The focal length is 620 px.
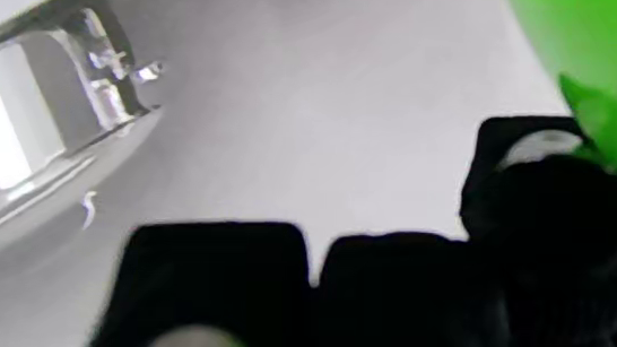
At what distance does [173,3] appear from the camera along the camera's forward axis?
34.3cm

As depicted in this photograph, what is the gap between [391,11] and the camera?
0.321 meters

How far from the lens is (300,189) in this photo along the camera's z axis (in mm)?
323

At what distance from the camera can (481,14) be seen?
12.14 inches

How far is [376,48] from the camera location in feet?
1.052

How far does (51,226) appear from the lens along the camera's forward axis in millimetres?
350

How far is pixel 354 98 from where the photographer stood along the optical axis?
32.1 centimetres

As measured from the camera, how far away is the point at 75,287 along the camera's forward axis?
342 millimetres

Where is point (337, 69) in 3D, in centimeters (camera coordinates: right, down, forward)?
(1.6, -5.4, 32.5)

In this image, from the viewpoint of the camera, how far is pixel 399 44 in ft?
1.043

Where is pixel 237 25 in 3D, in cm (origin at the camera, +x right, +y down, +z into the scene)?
(-3.4, -7.7, 33.7)

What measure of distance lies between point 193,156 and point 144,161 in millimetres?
25

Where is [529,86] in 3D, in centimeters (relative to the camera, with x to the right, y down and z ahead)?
(11.1, -4.4, 29.6)

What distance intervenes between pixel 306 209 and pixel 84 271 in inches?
4.33
